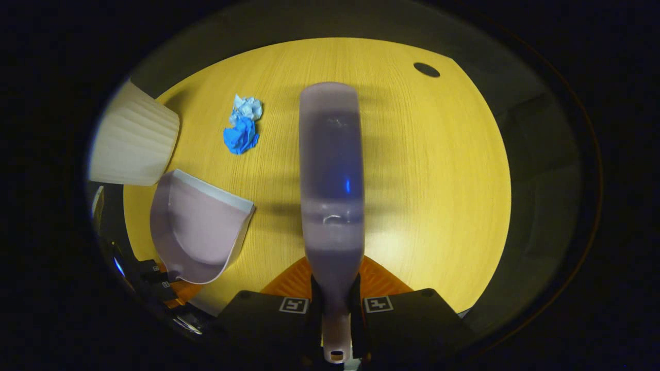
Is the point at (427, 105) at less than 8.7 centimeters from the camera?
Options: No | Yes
No
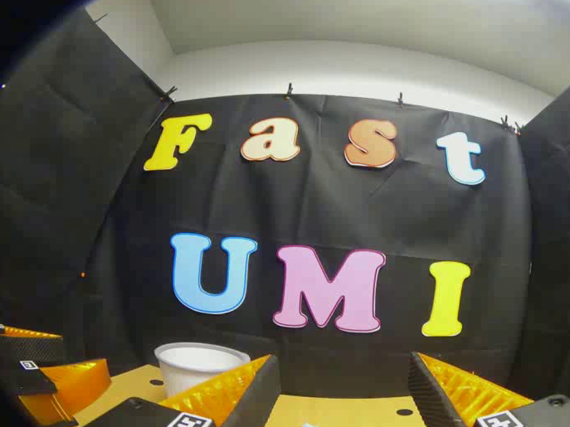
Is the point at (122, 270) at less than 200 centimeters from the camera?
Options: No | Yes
Yes
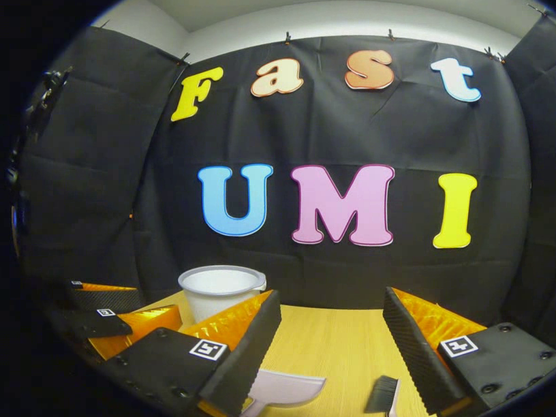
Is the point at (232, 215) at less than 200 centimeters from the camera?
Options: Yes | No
Yes
